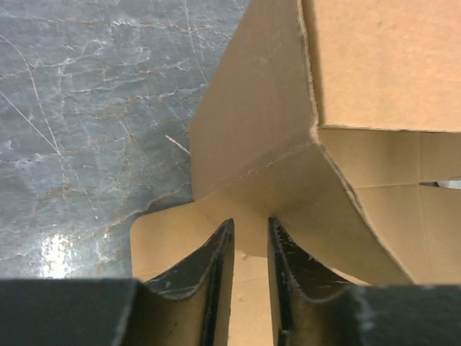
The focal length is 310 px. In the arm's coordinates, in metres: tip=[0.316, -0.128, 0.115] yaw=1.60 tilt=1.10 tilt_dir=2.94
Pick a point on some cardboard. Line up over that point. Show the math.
Cardboard: pixel (317, 78)
Spot straight below the gripper: (199, 234)
Error right in the image ≈ -0.010 m (measured parallel to the ground, though from here the point appears right of the landing spot)
Error up in the image ≈ 0.037 m
Image right, in the arm's axes = (cos(yaw), sin(yaw)) = (cos(1.60), sin(1.60)) = (-0.029, 1.000)
Image up, in the arm's axes = (-sin(yaw), cos(yaw)) = (-1.000, -0.029)
Move = error right × image right + error up × image up = -0.010 × (-0.029, 1.000) + 0.037 × (-1.000, -0.029) = (-0.037, -0.011) m
Target = tip + move = (0.316, -0.128) + (-0.037, -0.011) = (0.279, -0.139) m
Length of the move = √((-0.037)² + (-0.011)²) = 0.039 m
Lined up before moving (within 0.02 m)? 0.039 ≥ 0.02, so no
